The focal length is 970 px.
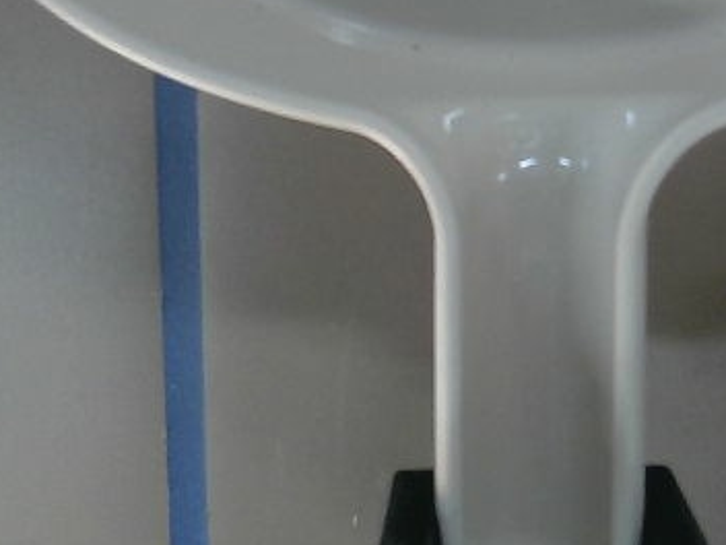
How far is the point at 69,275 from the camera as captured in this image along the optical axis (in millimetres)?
231

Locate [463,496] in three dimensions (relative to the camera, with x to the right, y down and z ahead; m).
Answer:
(0.015, 0.034, 0.146)

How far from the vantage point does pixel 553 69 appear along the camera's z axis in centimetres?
17.3

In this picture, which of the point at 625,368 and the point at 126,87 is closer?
the point at 625,368

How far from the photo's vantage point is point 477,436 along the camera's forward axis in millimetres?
146

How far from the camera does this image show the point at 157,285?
0.226 meters

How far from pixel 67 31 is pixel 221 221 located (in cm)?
5.2

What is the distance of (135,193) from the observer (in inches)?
8.76

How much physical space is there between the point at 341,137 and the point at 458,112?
6.3 cm

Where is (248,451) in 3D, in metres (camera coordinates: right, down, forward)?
(-0.027, 0.042, 0.230)

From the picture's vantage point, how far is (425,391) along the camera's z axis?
8.52 inches

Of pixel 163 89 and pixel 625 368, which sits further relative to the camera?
pixel 163 89

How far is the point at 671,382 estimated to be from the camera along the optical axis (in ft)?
0.667

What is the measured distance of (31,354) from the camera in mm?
237

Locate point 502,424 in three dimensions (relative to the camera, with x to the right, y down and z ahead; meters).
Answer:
(0.021, 0.023, 0.145)

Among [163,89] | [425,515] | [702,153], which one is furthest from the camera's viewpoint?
[163,89]

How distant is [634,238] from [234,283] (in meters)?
0.105

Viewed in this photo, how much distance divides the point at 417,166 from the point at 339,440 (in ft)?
0.308

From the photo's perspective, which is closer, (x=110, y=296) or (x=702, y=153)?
(x=702, y=153)

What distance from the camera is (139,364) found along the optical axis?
9.11 inches

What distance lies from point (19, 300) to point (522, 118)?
5.50 inches

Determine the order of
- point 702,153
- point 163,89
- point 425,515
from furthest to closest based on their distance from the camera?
1. point 163,89
2. point 702,153
3. point 425,515
